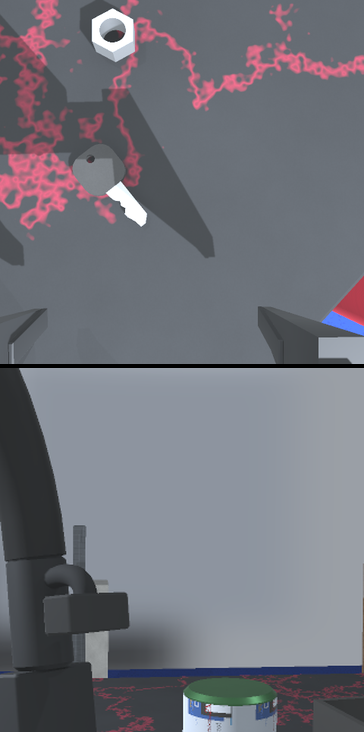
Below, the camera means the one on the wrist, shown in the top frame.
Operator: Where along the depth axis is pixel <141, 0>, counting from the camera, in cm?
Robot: Approx. 18.2 centimeters
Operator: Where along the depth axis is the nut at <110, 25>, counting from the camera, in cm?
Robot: Approx. 17.4 centimeters
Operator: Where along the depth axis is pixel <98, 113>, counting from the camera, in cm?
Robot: Approx. 17.2 centimeters
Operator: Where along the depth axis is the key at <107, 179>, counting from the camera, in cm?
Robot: Approx. 16.4 centimeters
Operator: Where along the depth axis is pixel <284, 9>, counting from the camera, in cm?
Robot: Approx. 18.4 centimeters
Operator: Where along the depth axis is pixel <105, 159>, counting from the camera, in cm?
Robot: Approx. 16.6 centimeters
